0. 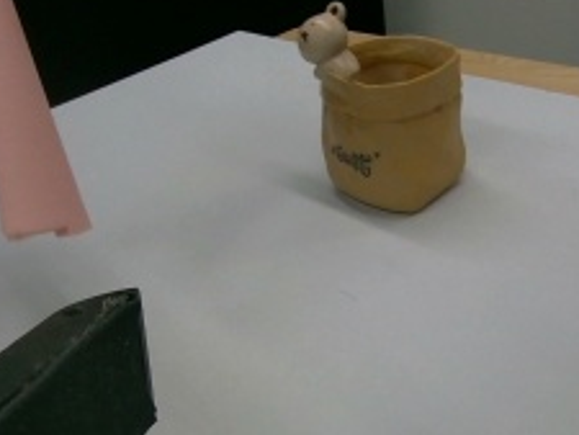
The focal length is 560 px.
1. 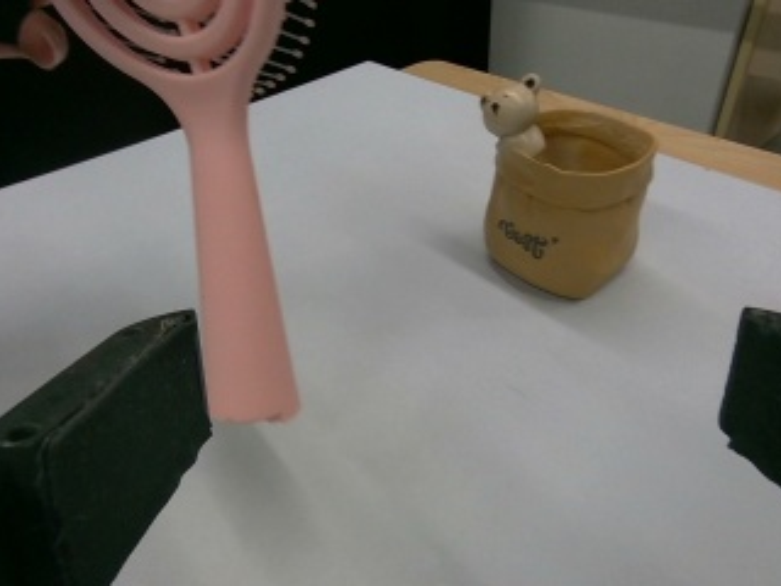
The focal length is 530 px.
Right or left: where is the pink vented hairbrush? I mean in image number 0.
Left.
